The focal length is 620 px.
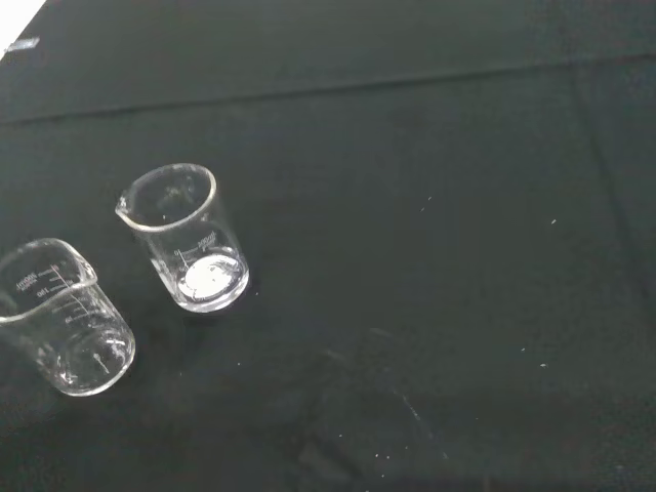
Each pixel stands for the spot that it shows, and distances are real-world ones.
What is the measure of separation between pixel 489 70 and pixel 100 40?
1.647 ft

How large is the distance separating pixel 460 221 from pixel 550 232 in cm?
6.8

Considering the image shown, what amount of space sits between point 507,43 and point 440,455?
1.520 feet

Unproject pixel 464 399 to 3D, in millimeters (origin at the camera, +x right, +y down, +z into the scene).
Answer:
(85, 97, 399)

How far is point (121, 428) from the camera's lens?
0.42 metres

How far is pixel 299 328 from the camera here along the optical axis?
457mm

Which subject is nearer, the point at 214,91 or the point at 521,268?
the point at 521,268

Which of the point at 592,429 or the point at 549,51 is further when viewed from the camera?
the point at 549,51

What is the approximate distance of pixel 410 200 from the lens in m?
0.53

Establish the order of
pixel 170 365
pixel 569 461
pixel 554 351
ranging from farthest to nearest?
1. pixel 170 365
2. pixel 554 351
3. pixel 569 461

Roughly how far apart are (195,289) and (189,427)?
0.327ft

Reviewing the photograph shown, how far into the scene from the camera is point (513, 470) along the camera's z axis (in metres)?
0.36

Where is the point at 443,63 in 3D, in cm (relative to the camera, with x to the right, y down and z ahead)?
(11.8, -19.3, 66.0)

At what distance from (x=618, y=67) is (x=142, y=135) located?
0.48 m

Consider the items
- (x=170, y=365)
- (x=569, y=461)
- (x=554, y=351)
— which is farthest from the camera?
(x=170, y=365)

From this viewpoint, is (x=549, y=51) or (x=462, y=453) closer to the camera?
(x=462, y=453)

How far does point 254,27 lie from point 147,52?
137 mm

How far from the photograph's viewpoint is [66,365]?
417mm

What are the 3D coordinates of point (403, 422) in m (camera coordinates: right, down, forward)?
(0.045, 0.111, 0.395)

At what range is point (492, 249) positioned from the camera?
1.570 feet

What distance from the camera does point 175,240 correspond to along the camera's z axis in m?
0.42

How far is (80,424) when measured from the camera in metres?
0.43

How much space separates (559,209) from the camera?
0.49 metres
